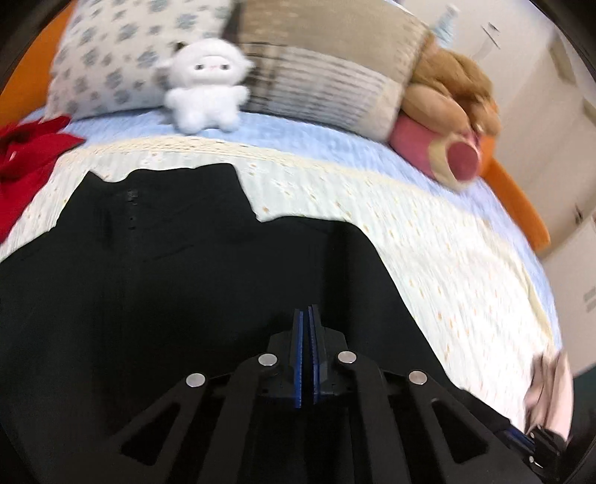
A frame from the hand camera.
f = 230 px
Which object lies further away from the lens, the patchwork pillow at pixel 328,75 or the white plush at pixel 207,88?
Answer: I think the patchwork pillow.
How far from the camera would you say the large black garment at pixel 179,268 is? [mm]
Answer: Its depth is about 142 millimeters.
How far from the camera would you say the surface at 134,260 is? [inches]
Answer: 5.2 inches from the camera.
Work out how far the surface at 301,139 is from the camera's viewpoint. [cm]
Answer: About 34.7 centimeters from the camera.
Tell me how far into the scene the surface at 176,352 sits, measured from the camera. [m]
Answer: 0.112 meters or so.
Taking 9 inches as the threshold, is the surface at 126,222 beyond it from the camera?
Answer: no
